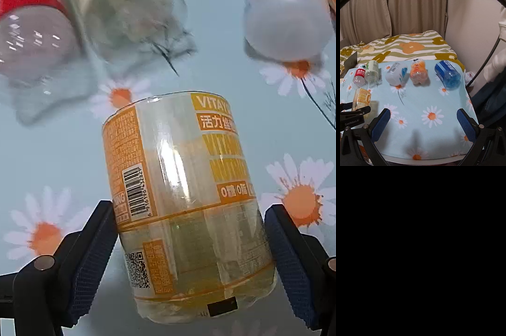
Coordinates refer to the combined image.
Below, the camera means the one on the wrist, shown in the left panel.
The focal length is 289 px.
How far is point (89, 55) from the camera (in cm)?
19.5
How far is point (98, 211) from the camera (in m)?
0.100
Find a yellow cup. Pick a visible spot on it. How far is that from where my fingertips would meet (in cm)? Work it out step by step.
Where the fingertips would meet: at (192, 208), depth ≈ 13.1 cm
Yellow cup: at (188, 204), depth ≈ 9.1 cm
Forward = object depth - fingertip depth = 9.1 - 13.1 = -4.0 cm
Right of the fingertips ≈ -0.1 cm
Down from the fingertips ≈ -1.2 cm
Distance = √(forward² + right² + down²) = √((-4.0)² + (-0.1)² + (-1.2)²) = 4.2 cm
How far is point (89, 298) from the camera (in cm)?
7.5
